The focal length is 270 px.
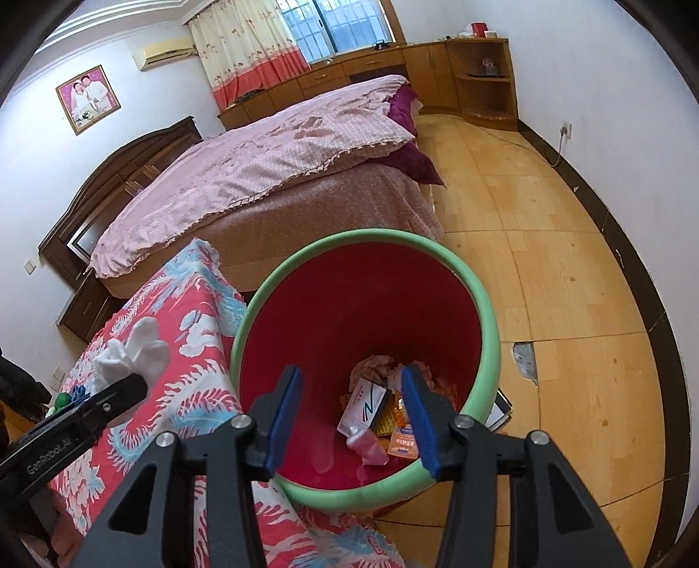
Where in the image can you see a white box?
[365,406]

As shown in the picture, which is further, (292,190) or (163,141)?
(163,141)

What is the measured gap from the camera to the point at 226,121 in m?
2.502

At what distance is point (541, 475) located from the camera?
0.046 m

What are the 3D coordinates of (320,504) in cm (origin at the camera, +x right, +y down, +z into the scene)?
(-1.8, 12.0, 12.7)

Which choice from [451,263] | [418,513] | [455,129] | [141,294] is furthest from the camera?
[455,129]

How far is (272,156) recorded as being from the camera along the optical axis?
648mm

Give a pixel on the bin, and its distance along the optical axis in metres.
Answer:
(487, 323), 0.155 metres

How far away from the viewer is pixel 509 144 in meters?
1.357

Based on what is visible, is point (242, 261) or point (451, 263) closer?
point (451, 263)

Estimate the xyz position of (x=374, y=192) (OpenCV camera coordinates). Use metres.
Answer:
(0.054, -0.254, 0.574)

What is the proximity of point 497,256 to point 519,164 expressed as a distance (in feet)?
2.817

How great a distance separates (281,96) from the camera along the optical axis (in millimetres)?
2228

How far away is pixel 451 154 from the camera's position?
1418mm

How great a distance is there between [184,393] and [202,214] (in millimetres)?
733

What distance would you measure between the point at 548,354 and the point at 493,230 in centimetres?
55.3

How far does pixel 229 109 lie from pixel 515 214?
10.747 ft

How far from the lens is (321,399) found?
14.38 inches

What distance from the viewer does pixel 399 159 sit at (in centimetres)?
55.0
